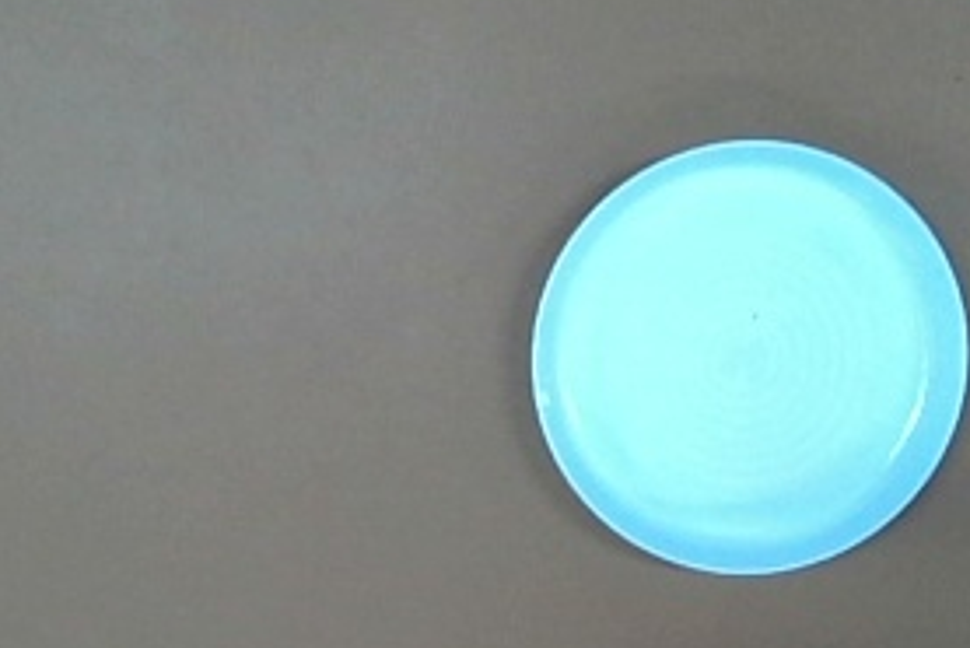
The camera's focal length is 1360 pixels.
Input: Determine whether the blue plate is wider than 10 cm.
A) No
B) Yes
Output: B
